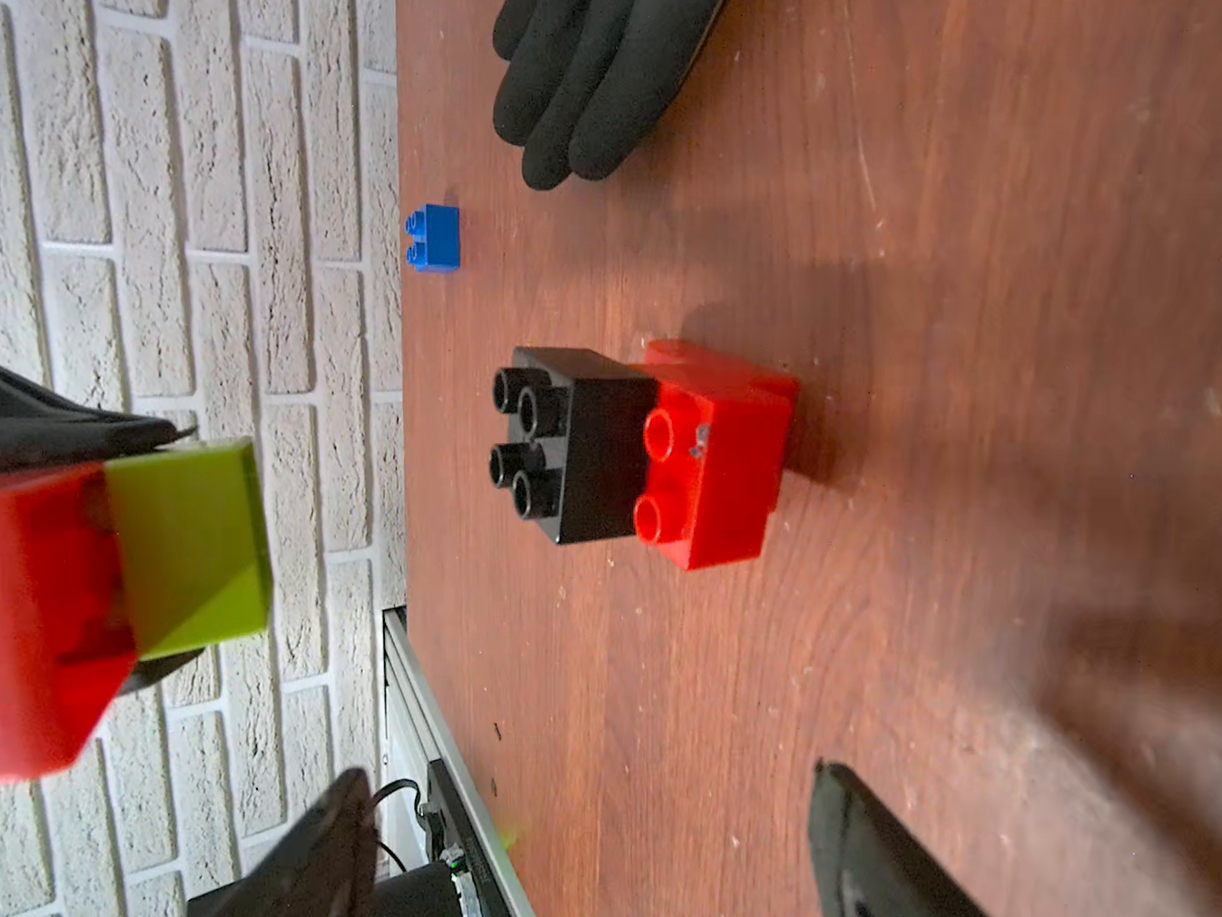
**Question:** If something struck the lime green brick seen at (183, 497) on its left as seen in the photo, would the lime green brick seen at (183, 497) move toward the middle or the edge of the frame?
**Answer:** The middle.

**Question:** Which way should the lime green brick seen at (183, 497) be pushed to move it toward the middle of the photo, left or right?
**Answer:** Right.

